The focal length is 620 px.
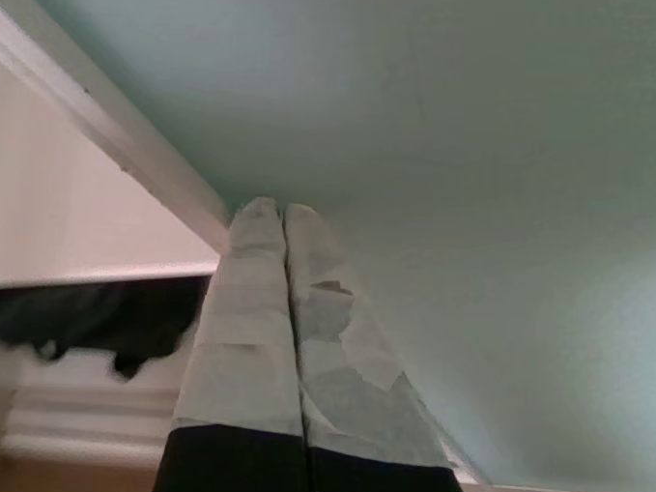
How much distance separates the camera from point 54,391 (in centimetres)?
96.6

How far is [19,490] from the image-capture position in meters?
0.98

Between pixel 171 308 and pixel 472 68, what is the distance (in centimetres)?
77.9

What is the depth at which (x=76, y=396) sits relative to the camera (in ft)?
3.12

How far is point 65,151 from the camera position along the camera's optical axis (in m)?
0.51

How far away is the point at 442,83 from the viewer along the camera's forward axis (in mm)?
136

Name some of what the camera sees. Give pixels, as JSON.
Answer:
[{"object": "sliding door", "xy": [516, 97]}]

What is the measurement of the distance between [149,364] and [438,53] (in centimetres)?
88.5

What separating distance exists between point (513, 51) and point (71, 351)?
983 mm

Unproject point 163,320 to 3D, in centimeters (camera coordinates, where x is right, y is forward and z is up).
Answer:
(-23.7, 85.8, -10.7)

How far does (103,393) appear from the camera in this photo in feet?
3.09

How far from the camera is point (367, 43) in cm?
12.7

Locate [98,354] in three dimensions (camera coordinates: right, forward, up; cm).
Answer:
(-37.6, 95.8, -17.7)

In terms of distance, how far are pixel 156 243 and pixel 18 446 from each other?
2.336 feet

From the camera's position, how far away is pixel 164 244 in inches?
17.55
